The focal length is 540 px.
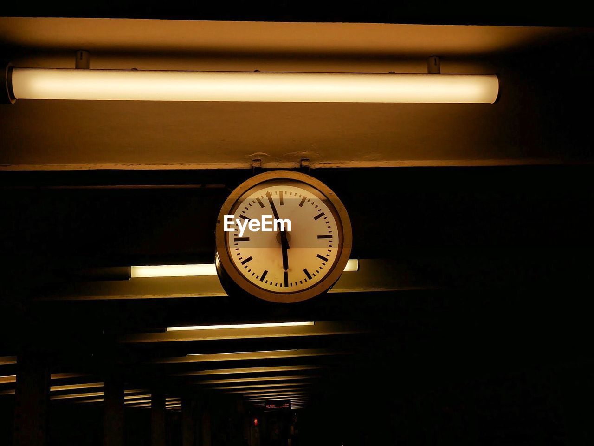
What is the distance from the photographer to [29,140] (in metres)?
3.10

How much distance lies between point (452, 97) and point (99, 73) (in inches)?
66.3

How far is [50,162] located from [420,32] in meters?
2.19

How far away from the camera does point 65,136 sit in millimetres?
3123

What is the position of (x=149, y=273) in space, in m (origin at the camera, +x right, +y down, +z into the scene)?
(-1.46, 0.50, 5.34)

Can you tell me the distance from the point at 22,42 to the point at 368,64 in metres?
1.82

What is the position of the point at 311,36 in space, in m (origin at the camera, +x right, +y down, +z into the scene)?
(0.07, -0.98, 2.82)

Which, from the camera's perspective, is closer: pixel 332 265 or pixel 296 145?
pixel 332 265

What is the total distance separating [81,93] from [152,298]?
3.40 metres

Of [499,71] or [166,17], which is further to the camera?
[499,71]

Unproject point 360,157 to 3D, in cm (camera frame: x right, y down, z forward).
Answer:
(39, -40, 330)

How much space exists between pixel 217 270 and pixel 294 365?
9.39 meters

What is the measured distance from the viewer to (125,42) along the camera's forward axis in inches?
109

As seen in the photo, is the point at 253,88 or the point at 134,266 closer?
the point at 253,88

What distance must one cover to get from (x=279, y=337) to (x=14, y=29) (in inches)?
237

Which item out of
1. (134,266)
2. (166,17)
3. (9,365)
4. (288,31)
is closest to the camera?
(166,17)

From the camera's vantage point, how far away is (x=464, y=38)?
290 cm

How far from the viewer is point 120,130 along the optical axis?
3.14 metres

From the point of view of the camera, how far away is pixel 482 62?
121 inches

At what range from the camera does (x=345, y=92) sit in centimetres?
258

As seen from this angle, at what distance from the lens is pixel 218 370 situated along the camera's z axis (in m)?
11.9

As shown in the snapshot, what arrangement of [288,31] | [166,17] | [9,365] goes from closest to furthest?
[166,17]
[288,31]
[9,365]

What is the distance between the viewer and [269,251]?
8.73 feet
